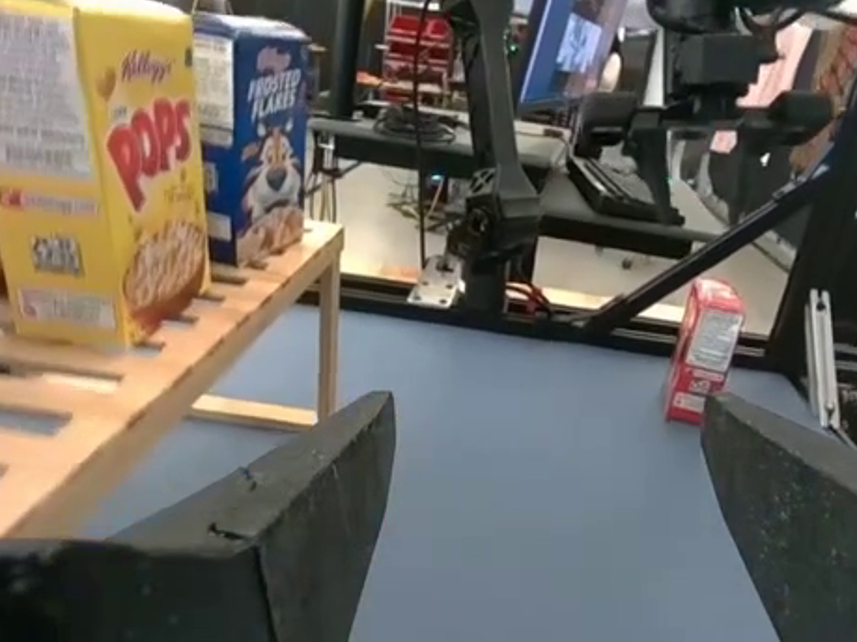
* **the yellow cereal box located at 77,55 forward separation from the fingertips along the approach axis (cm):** 11
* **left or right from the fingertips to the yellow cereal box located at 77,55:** left
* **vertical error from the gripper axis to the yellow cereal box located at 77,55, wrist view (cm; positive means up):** 7
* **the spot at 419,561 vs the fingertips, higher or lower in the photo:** lower
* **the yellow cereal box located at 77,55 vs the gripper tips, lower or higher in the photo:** higher
